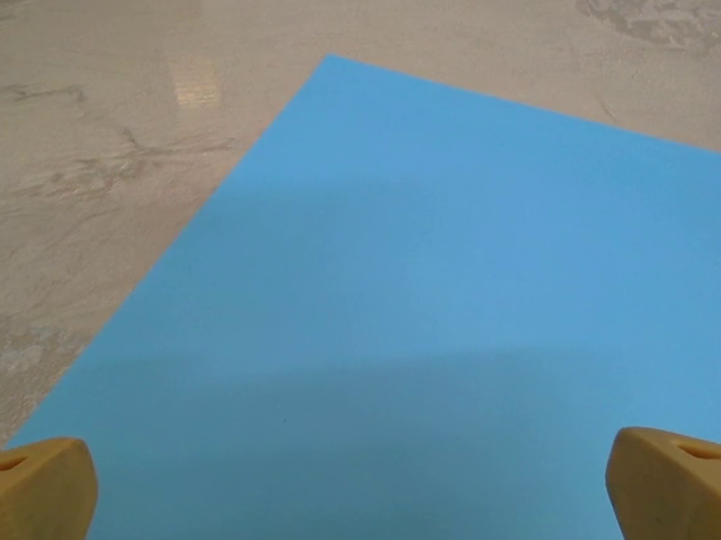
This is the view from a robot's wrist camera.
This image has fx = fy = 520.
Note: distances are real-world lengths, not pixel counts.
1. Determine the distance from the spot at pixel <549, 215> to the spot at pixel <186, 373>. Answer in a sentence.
It's about 5.9 in.
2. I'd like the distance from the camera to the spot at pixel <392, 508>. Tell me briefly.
About 5.6 in.
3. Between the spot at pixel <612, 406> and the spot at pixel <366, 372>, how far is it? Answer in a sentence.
It's about 3.0 in.
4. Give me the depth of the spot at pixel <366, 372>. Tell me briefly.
6.5 in, roughly.
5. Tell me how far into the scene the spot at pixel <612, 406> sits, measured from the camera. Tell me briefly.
Maybe 6.3 in.
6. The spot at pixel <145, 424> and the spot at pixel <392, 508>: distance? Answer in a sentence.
I get 3.1 in.
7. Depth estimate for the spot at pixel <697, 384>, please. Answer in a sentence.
I'd say 6.5 in.
